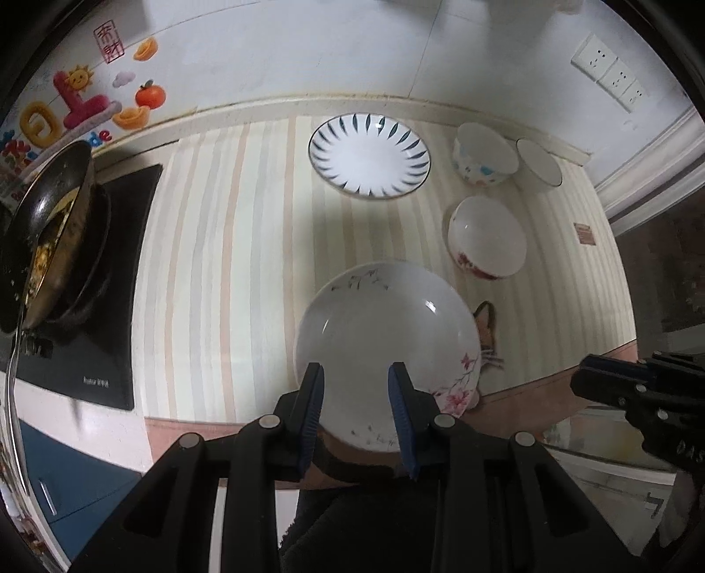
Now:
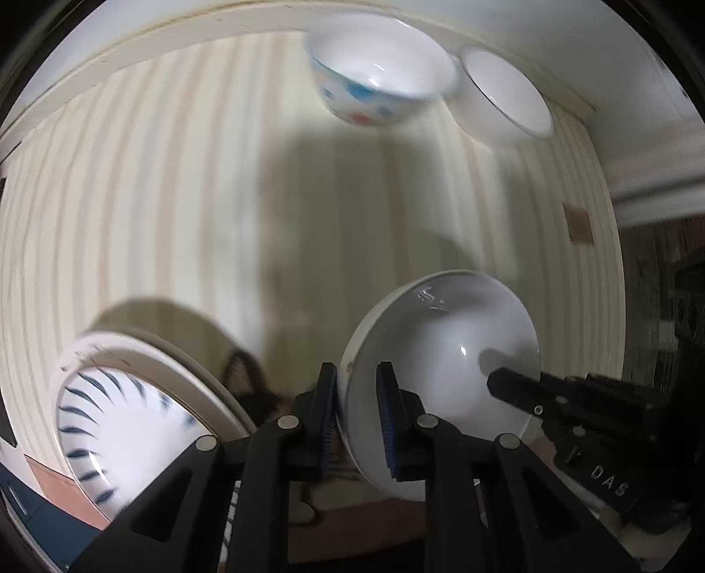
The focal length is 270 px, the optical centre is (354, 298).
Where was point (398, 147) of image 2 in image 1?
[494, 198]
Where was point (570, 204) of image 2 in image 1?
[577, 223]
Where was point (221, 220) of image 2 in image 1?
[428, 224]
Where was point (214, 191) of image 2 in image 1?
[420, 210]
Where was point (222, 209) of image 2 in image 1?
[427, 219]
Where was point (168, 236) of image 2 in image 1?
[399, 228]
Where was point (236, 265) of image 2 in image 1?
[439, 246]
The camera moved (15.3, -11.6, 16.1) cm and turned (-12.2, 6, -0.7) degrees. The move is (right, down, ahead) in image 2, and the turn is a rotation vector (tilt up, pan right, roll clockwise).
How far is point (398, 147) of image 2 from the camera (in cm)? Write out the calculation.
Match in image 1: (494, 198)
Lens distortion: too large to triangulate
Estimated depth ≈ 18.6 cm
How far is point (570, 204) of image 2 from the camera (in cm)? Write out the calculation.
Match in image 1: (577, 223)
Lens distortion: too large to triangulate
Estimated depth ≈ 23.6 cm
